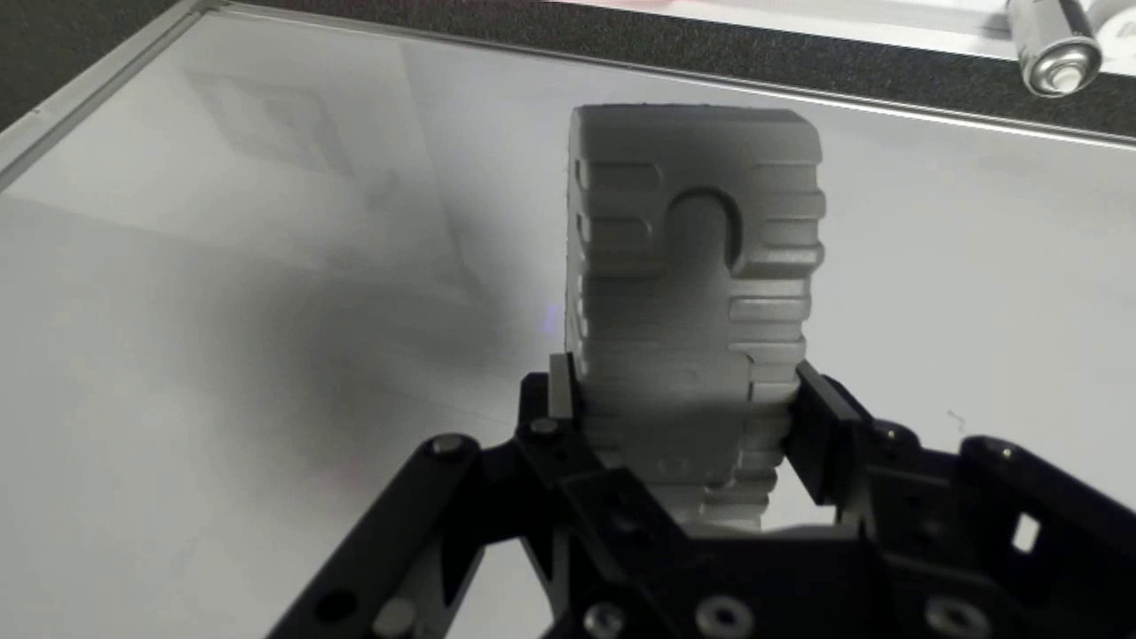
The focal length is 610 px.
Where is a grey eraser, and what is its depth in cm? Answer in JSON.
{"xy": [698, 307], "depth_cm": 14.3}
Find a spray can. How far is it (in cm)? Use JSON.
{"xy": [1054, 45], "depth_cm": 64.8}
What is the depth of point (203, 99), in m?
0.71
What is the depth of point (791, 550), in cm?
9.1
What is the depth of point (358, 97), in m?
0.71
